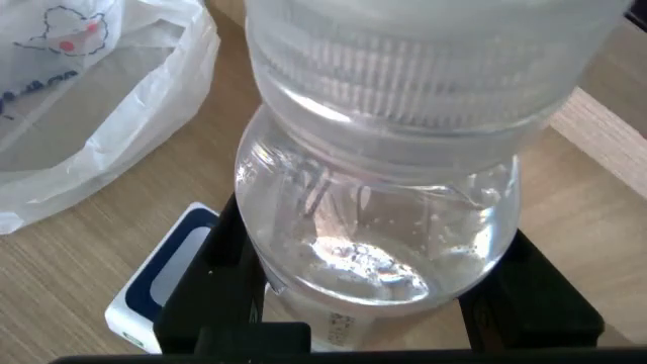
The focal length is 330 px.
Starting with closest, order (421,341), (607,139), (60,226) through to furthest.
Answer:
(607,139) < (60,226) < (421,341)

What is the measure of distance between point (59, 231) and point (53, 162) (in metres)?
0.07

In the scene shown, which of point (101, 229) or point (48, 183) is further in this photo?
point (101, 229)

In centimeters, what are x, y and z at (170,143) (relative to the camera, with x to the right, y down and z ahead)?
(-17.0, -4.3, 37.0)

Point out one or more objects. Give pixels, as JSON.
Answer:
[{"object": "bottle", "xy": [383, 202]}]

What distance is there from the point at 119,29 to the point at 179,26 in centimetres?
7.3

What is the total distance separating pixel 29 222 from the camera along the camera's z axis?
0.28 m

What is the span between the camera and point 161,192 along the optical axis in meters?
0.34

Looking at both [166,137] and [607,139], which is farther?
[166,137]

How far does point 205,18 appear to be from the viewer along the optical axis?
0.33 meters

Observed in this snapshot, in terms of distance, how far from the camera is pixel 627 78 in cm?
21.0

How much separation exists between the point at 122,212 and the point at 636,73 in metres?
0.43

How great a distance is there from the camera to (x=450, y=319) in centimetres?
36.6

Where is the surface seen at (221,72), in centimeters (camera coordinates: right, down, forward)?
(-13.7, -14.9, 45.2)

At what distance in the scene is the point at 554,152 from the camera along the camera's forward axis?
360 millimetres

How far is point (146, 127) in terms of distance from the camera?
289 mm

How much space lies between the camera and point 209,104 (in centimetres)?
41.6

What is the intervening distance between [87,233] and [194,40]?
0.21 meters
